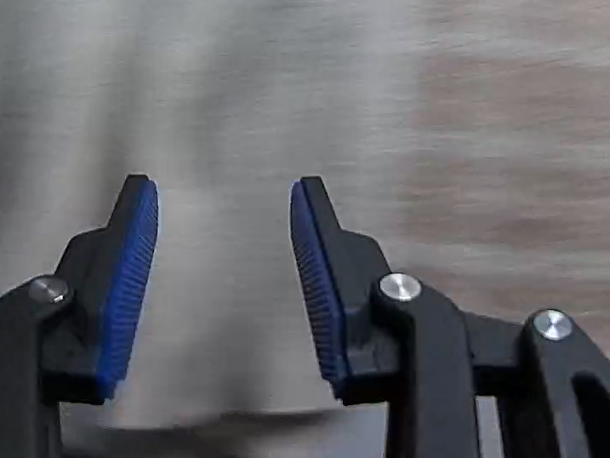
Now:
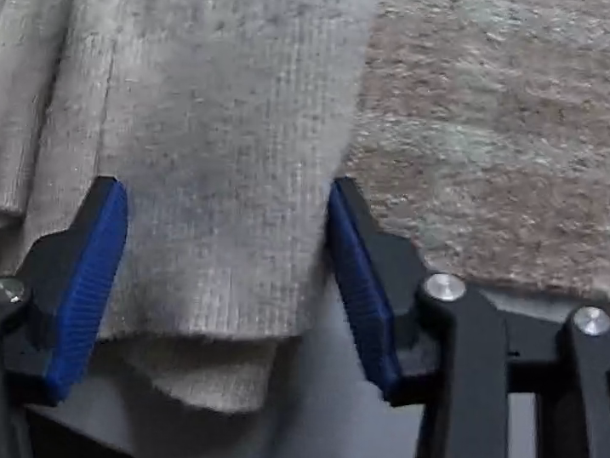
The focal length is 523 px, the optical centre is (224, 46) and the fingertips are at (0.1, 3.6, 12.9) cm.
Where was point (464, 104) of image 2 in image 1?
[464, 228]
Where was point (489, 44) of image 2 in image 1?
[483, 173]
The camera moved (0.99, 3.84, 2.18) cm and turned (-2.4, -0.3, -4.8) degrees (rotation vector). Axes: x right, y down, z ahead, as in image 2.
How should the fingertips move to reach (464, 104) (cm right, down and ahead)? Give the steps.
Match in image 1: (464, 228)
Lens distortion: too large to triangulate
Depth ≈ 10.9 cm
Right of the camera ≈ 5.4 cm
Down from the camera ≈ 1.3 cm
Offset = (right, down, depth) - fingertips = (5.4, 1.3, 10.9) - (0.1, 3.6, 12.9) = (5.3, -2.3, -2.0) cm
Between the fingers? no
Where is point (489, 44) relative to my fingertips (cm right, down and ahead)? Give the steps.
Match in image 1: (483, 173)
Lens distortion: too large to triangulate
Depth ≈ 11.2 cm
Right of the camera ≈ 6.2 cm
Down from the camera ≈ 0.0 cm
Offset = (right, down, depth) - fingertips = (6.2, 0.0, 11.2) - (0.1, 3.6, 12.9) = (6.1, -3.6, -1.7) cm
Between the fingers? no
